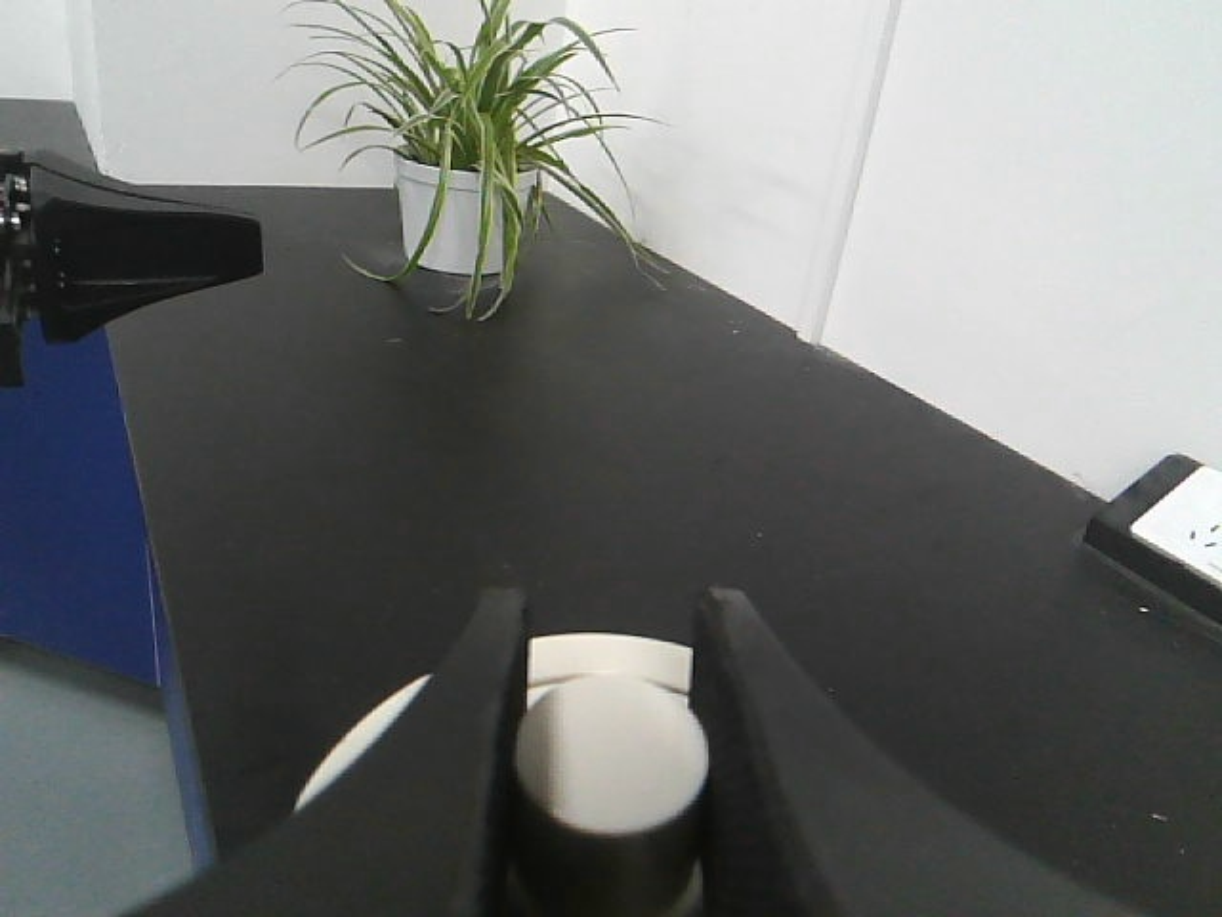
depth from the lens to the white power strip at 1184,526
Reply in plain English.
Looks like 69.9 cm.
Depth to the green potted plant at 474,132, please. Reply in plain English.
Looks like 107.9 cm.
